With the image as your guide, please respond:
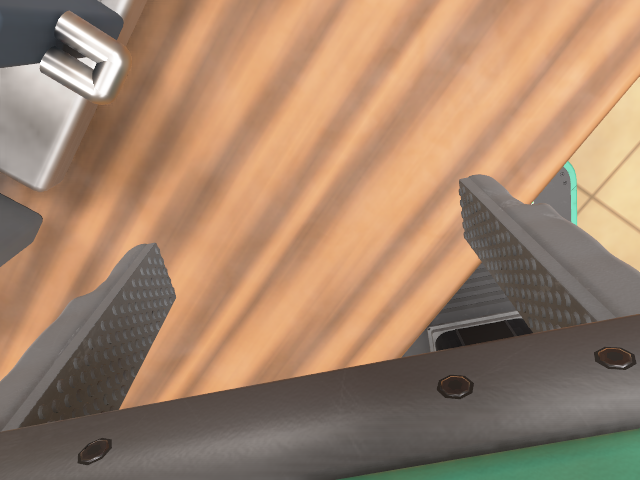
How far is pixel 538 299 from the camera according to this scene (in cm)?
11.9

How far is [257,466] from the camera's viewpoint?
0.202 ft

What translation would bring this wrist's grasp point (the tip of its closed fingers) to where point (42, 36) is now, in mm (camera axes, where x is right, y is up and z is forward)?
(-132, 100, 60)

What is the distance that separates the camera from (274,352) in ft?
1.66

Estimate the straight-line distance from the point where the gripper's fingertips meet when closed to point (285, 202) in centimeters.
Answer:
26.3

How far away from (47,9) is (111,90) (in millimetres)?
46

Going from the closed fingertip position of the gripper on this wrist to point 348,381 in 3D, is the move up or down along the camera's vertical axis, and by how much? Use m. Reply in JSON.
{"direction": "down", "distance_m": 0.020}

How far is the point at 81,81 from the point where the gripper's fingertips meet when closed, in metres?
0.17

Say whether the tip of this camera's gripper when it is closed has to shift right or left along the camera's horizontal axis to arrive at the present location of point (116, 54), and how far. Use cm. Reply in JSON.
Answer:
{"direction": "left", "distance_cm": 10.1}

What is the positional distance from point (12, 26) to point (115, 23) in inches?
4.78

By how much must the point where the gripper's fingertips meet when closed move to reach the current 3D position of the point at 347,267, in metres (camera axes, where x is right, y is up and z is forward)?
(0.029, -0.026, 0.285)

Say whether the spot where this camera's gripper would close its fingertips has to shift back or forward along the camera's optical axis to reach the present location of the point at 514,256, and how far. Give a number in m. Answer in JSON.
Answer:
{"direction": "back", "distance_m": 0.055}

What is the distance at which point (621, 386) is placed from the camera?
0.06m

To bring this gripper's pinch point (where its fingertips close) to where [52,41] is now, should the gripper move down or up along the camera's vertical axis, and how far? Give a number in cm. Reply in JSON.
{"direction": "up", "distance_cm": 10.2}

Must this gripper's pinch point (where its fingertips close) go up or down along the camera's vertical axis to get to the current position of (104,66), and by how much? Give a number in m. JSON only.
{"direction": "up", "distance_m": 0.090}

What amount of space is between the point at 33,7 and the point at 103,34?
33mm

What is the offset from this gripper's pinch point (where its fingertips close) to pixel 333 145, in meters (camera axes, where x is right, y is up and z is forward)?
(0.015, 0.080, 0.241)

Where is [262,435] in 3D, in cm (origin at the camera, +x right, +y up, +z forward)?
(-0.8, -2.6, 6.6)

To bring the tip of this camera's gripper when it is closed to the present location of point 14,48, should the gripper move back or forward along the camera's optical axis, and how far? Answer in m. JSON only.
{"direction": "forward", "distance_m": 0.042}

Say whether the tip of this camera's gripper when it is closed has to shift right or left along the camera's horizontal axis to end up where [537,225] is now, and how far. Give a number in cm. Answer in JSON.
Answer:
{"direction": "right", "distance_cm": 5.9}
